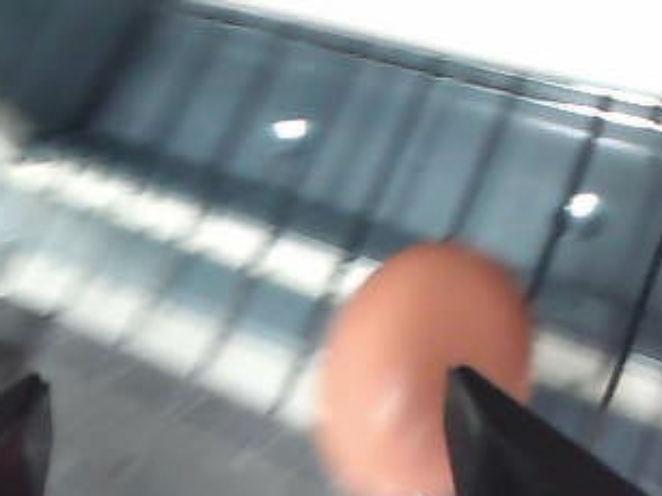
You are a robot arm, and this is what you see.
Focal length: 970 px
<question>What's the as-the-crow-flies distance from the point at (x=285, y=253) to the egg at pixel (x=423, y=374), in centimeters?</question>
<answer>8.3 centimeters</answer>
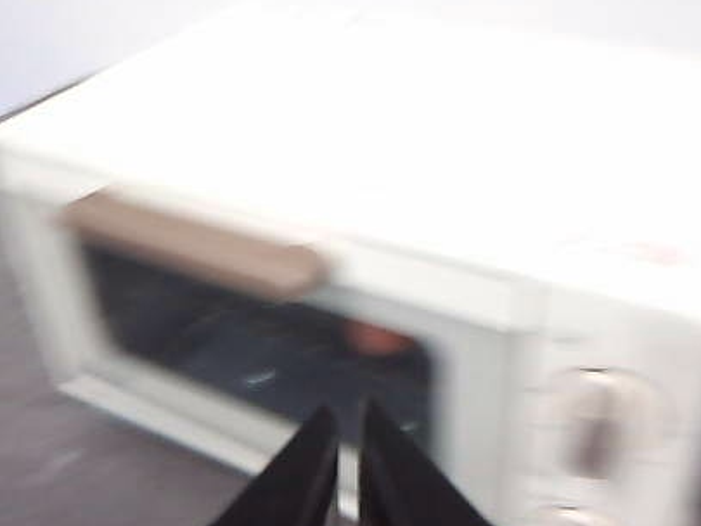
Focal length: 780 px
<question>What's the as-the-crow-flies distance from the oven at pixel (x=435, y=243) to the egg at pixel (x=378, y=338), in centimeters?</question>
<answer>7.3 centimeters</answer>
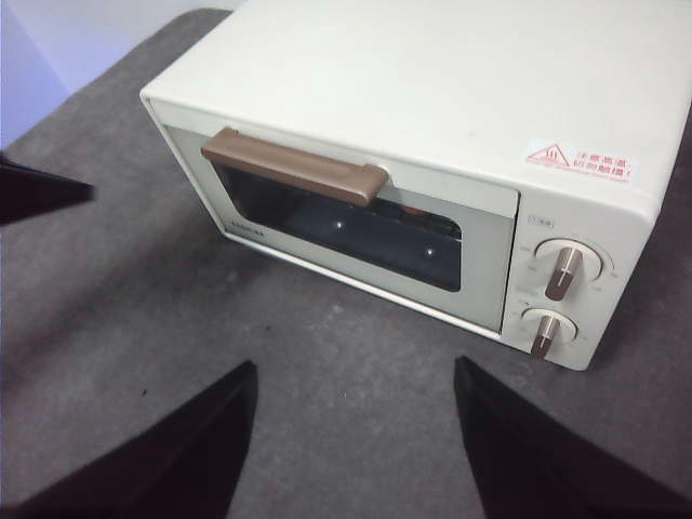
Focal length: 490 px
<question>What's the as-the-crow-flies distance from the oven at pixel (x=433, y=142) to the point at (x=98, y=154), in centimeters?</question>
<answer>55.9 centimeters</answer>
